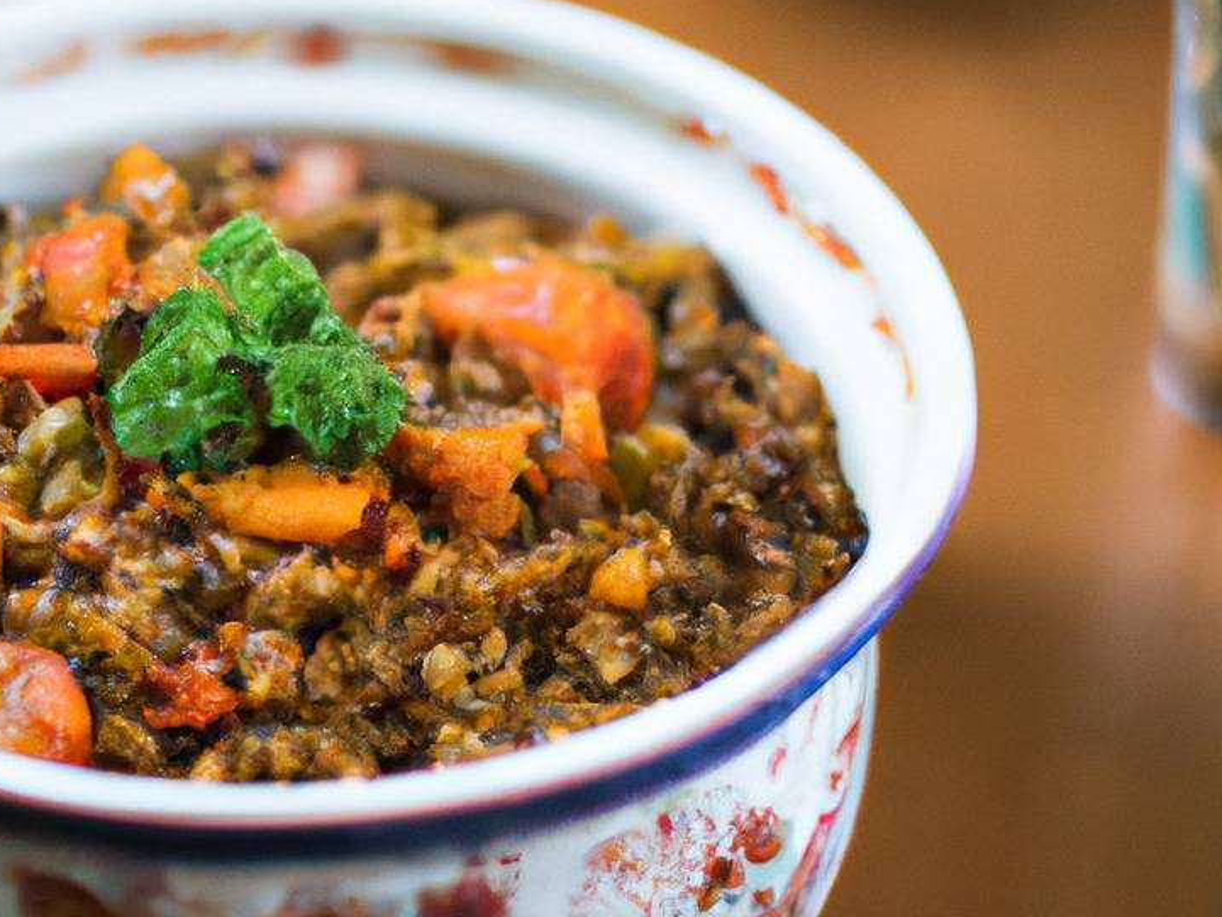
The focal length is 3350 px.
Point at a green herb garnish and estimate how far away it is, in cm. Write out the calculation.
Pixel: (255, 365)
Opposite edges: (116, 383), (382, 365)
Apparent size = sqrt((382 - 116)**2 + (383 - 365)**2) = 267 px
Physical size ~ 3.2 cm
Distance = focal length * physical size / apparent size = 3350 * 3.2 / 267 = 40.1 cm
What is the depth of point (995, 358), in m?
0.54
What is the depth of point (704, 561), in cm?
42.1
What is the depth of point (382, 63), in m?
0.49
